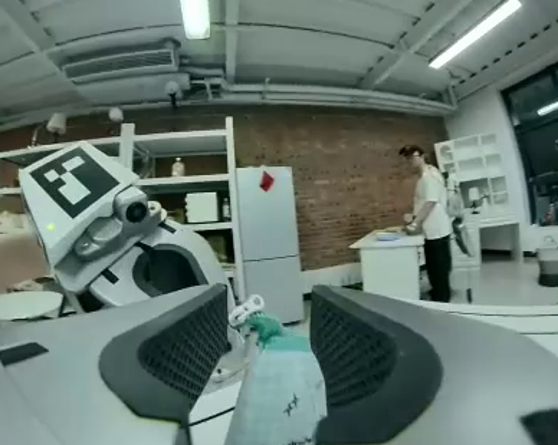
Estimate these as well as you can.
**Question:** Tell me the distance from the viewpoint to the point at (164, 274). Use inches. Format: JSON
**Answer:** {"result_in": 7.1}

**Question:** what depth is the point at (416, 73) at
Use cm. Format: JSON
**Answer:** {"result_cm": 241.9}

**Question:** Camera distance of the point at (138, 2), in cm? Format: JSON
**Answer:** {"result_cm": 102.1}

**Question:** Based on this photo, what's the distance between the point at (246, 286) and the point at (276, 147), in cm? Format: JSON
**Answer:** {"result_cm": 165.2}

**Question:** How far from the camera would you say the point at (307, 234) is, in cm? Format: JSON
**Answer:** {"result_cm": 267.3}

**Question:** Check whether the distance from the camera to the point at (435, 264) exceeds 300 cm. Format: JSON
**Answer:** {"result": false}

